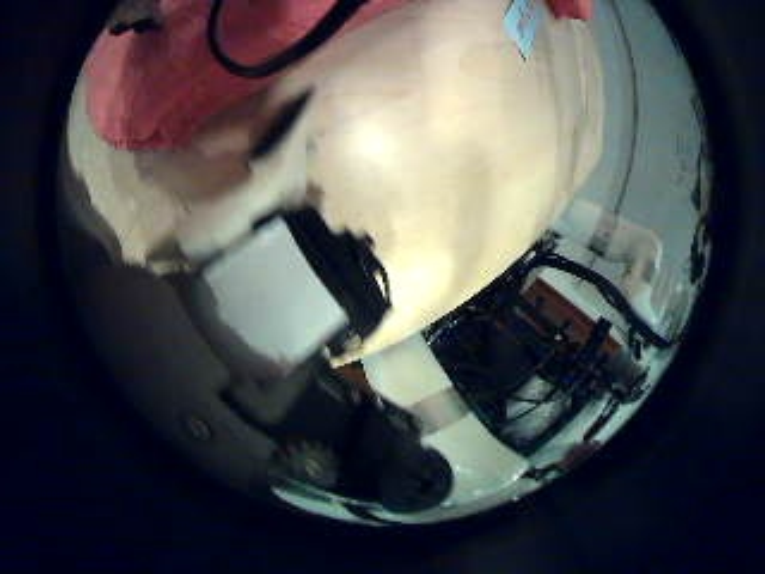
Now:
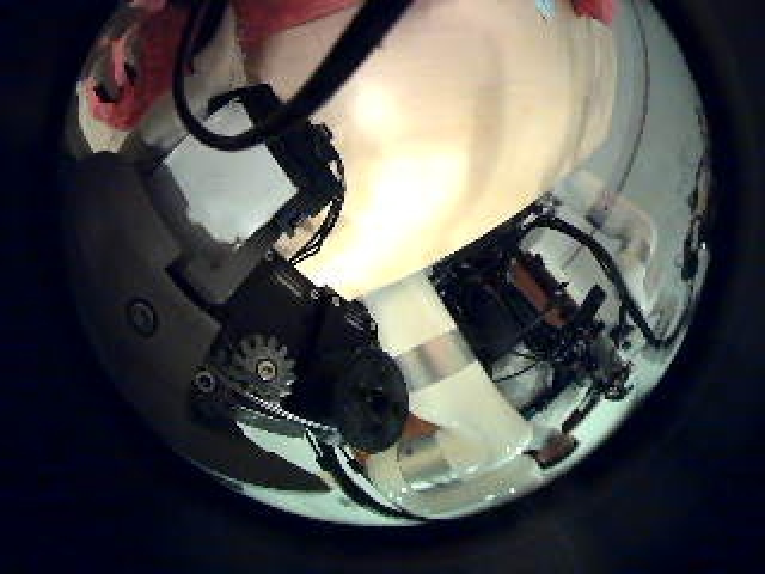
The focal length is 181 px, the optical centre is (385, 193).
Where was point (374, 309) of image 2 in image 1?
[375, 369]
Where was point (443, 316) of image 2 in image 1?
[442, 374]
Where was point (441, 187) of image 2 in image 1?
[423, 270]
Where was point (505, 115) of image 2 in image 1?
[486, 189]
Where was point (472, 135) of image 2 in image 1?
[449, 220]
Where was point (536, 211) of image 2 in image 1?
[537, 249]
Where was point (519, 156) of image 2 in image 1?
[508, 217]
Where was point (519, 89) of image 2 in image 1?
[500, 158]
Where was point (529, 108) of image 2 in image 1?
[513, 171]
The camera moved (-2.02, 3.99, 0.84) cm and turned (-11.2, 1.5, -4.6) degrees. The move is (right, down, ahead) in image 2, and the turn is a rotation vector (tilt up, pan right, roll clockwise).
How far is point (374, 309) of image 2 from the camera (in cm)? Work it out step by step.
In image 1: (375, 369)
Lens distortion: too large to triangulate
Depth by eye ≈ 20.0 cm
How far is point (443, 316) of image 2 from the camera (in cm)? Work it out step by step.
In image 1: (442, 374)
Lens distortion: too large to triangulate
Depth by eye ≈ 17.3 cm
